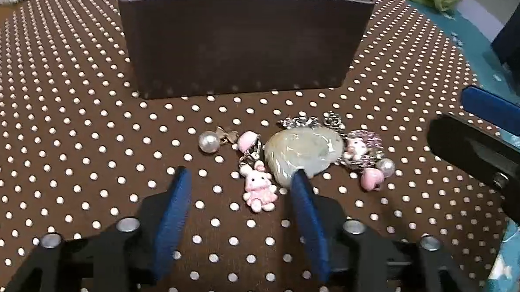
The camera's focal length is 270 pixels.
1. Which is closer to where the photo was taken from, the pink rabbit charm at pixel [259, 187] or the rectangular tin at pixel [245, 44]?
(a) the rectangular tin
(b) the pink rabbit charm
(b)
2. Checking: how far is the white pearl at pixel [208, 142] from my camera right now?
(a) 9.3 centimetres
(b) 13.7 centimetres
(b)
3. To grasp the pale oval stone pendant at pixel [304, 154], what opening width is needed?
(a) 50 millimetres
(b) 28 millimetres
(b)
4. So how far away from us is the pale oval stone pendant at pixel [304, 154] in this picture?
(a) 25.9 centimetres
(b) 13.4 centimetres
(b)
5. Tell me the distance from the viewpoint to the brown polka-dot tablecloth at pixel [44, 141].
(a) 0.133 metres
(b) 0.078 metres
(a)
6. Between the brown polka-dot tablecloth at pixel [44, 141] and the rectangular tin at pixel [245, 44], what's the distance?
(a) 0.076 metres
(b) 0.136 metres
(b)
